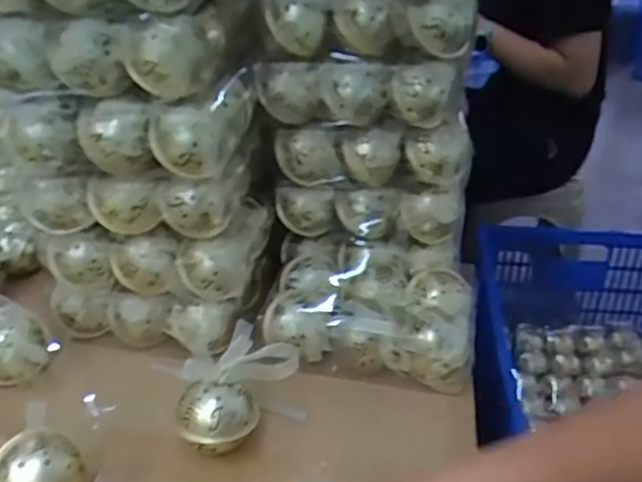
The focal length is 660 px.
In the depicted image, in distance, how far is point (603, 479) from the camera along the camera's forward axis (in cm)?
35.6

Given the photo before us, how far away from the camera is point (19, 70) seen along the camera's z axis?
451mm

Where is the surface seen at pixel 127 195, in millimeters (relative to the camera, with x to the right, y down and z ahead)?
(-145, -34, 490)

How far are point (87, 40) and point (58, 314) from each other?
0.251 metres

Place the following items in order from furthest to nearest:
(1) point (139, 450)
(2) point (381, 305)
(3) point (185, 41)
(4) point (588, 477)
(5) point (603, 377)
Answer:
(5) point (603, 377) → (2) point (381, 305) → (1) point (139, 450) → (3) point (185, 41) → (4) point (588, 477)

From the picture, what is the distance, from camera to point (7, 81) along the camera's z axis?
455mm

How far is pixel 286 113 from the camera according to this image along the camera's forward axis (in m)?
0.542

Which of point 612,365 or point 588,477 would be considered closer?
point 588,477

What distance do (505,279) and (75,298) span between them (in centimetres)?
120.0

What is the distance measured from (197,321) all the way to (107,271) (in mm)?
85

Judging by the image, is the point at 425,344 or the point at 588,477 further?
the point at 425,344

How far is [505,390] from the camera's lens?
1.419 m

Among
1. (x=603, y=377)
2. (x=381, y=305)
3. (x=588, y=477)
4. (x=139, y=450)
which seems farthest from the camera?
(x=603, y=377)

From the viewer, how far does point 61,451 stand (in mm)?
426

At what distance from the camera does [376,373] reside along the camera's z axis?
53.1cm

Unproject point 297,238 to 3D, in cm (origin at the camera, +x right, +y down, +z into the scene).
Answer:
(-2.2, -0.3, 61.2)

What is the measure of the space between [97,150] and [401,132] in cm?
23.7

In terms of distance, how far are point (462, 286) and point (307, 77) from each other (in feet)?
0.707

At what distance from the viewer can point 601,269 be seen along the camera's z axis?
1.512 m

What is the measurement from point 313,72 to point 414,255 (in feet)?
0.642

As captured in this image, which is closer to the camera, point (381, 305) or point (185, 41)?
point (185, 41)

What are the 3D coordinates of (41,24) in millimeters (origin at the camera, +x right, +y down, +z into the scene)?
(-187, -144, 437)

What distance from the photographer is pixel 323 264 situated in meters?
0.602
